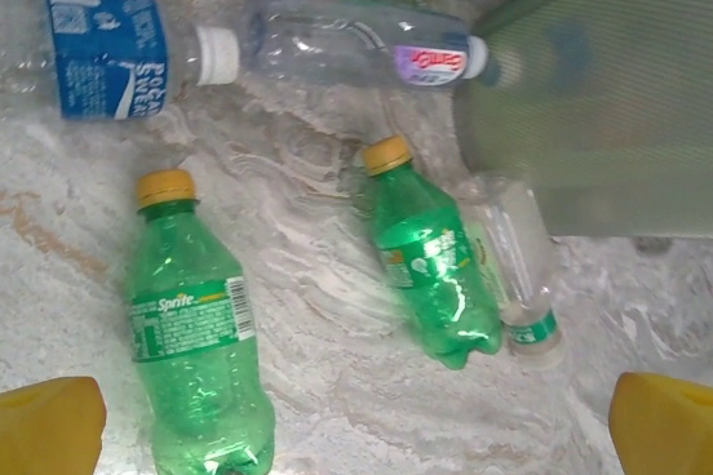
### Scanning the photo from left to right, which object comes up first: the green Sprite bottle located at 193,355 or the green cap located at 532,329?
the green Sprite bottle

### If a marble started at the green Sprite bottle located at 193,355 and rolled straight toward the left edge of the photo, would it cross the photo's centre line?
no

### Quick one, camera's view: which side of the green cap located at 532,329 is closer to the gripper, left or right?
left

